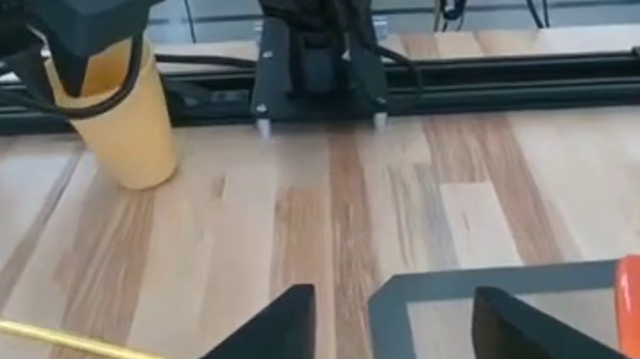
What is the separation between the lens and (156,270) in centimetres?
40.8

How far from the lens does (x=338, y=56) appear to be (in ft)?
1.728

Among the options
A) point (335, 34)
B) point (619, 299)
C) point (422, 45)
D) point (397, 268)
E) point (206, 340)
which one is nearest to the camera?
point (619, 299)

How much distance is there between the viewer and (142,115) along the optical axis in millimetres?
427

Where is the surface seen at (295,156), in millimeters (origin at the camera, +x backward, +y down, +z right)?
(-506, -20, -20)

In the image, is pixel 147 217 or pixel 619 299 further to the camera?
pixel 147 217

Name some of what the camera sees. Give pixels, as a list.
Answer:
- cup [131,104]

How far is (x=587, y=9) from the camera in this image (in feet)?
9.297

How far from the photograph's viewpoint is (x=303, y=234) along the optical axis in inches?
16.83

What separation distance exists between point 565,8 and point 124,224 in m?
2.891

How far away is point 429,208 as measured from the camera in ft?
1.452

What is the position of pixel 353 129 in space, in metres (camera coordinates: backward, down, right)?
(-0.535, -0.045, 0.031)

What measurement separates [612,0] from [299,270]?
3059 millimetres

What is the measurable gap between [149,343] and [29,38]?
7.58 inches

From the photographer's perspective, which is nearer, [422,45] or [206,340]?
[206,340]

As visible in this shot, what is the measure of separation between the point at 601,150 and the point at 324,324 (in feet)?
0.961

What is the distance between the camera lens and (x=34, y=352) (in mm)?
358

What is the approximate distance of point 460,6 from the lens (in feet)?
4.510
